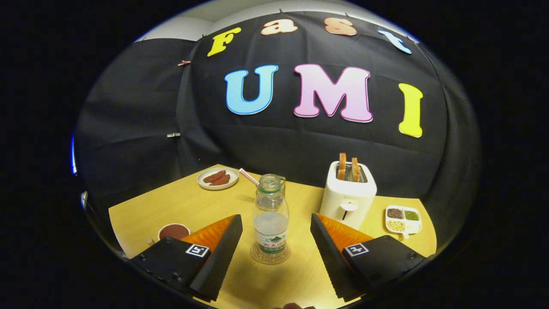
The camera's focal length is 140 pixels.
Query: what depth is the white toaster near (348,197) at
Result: Its depth is about 9.7 in.
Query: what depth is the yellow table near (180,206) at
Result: Its depth is about 15.0 in.
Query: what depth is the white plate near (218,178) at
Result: Its depth is about 22.9 in.
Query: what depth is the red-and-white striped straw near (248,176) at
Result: Its depth is about 14.9 in.
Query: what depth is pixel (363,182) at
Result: Its depth is about 10.8 in.
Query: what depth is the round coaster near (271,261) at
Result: Its depth is about 8.3 in.
